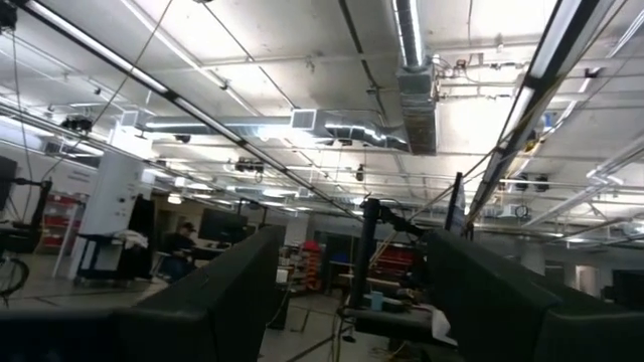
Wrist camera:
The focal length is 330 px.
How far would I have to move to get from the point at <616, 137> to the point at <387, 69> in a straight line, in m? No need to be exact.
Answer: 2.4 metres
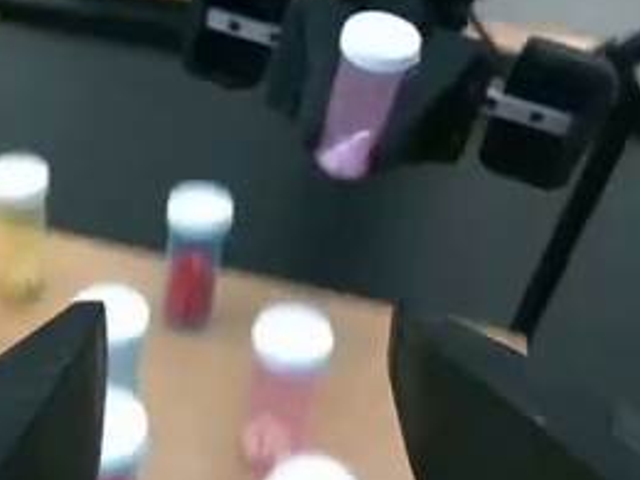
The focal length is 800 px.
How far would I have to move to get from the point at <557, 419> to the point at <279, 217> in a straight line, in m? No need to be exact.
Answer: 0.4 metres
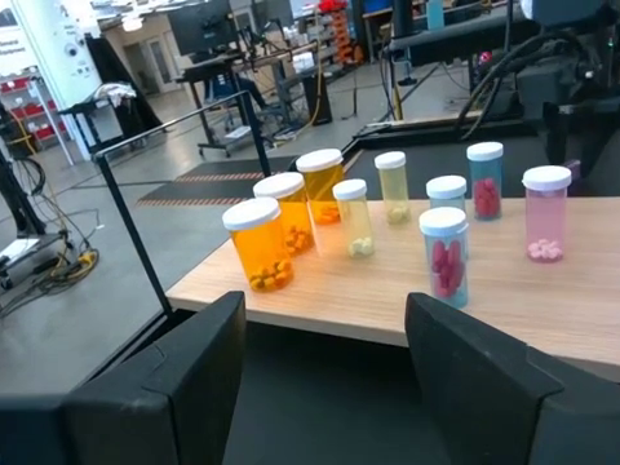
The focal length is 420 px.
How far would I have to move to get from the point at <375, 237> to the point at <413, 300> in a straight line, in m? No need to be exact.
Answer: 0.3 metres
